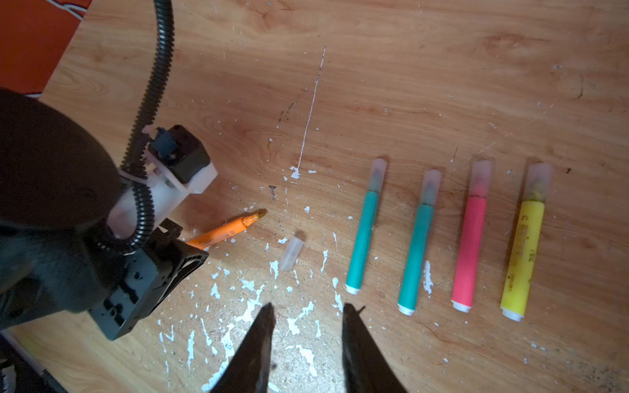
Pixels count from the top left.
Prompt: Which way, right or left, should the robot turn its wrist to bring the yellow pen at pixel [525, 251] to the middle of the picture?
Response: Right.

Prompt: If the yellow pen at pixel [525, 251] slid steadily leftward across the picture while the teal pen at pixel [364, 232] stayed put, would their side-to-side gap shrink at first?
Response: Yes.

Prompt: The gripper is over the teal pen at pixel [364, 232] and must go to the pink pen at pixel [471, 244]. Which way across the image should it move, left or right?
Response: Right.

